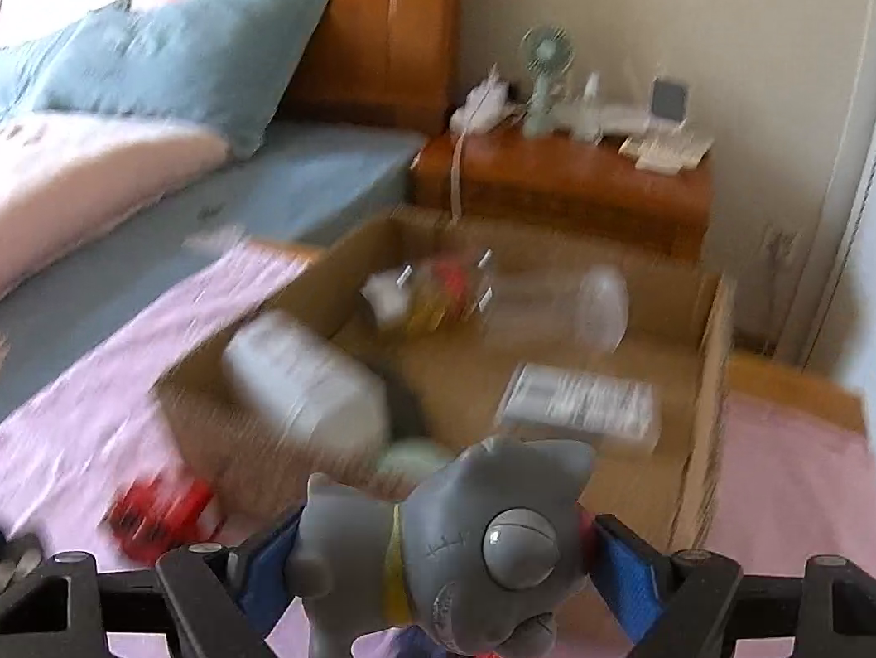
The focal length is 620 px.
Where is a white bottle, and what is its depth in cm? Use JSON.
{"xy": [589, 106], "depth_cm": 99.3}
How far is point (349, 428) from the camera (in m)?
0.26
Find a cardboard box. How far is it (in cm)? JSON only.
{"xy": [677, 345], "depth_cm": 41.2}
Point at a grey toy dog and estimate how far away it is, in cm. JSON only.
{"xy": [479, 555], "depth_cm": 10.7}
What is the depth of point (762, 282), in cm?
122.9
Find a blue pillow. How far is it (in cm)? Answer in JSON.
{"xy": [213, 58], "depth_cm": 93.2}
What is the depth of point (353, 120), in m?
1.12
